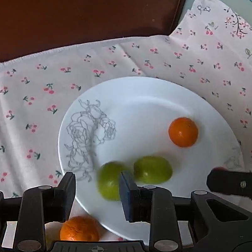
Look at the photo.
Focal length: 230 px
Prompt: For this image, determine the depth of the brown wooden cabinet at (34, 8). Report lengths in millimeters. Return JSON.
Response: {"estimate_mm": 249}

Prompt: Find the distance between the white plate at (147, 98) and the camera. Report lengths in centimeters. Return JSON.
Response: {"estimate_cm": 29.0}

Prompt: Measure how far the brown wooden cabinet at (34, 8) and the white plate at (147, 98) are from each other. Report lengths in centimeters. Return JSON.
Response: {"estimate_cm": 18.3}

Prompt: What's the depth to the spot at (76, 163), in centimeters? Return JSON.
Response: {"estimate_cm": 20.8}

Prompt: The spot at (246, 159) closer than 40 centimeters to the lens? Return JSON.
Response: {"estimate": true}

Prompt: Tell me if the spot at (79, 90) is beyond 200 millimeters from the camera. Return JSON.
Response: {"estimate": true}

